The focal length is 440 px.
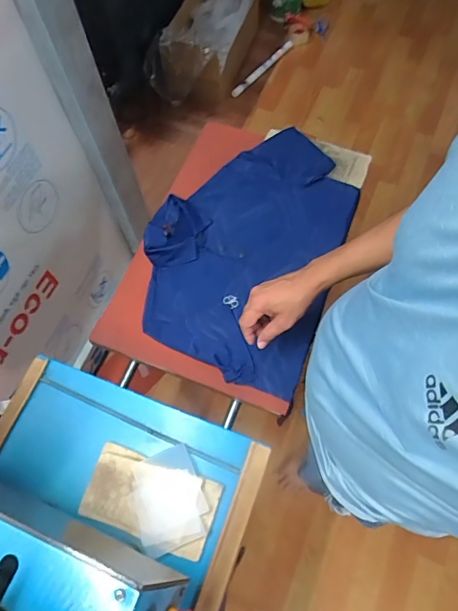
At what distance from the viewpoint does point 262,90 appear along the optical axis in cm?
198.8

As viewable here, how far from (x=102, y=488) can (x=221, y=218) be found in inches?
21.81

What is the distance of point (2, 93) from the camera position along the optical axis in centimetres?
81.8

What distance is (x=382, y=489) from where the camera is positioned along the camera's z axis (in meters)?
0.459

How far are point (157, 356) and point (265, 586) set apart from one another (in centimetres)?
91.7

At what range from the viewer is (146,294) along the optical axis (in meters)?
0.869

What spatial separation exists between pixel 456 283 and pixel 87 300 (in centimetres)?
123.0

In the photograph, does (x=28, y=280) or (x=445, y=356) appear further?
(x=28, y=280)

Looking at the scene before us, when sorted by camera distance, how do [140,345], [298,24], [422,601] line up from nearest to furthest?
[140,345], [422,601], [298,24]

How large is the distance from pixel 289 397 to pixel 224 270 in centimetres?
27.6

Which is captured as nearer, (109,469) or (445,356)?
(445,356)

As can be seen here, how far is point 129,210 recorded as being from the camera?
4.388ft

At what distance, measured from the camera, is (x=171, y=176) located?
6.206 feet

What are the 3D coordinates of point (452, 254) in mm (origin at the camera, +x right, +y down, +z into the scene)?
(157, -36, 307)

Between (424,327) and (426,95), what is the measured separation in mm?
1982

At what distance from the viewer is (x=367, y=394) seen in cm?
39.1

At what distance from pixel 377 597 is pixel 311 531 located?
25.3 cm

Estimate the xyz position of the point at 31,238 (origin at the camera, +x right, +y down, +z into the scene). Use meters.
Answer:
(-0.468, -0.160, 1.038)

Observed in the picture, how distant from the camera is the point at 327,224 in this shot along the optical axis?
2.932ft

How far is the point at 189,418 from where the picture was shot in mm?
672

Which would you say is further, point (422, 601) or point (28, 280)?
point (422, 601)

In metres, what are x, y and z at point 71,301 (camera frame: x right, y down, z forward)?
(-0.473, -0.012, 1.317)

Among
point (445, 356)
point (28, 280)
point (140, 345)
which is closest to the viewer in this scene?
point (445, 356)
